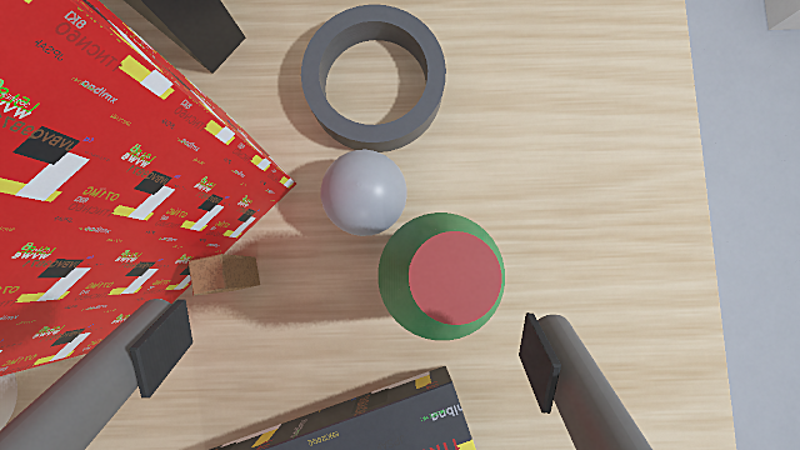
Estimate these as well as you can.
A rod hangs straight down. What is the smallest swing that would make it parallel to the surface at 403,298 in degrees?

approximately 25 degrees

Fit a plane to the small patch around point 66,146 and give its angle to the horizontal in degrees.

approximately 90 degrees

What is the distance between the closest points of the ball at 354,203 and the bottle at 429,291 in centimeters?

approximately 1.2 cm

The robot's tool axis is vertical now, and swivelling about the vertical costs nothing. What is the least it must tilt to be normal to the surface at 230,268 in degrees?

approximately 90 degrees

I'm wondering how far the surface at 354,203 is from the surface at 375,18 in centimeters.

approximately 14.1 cm

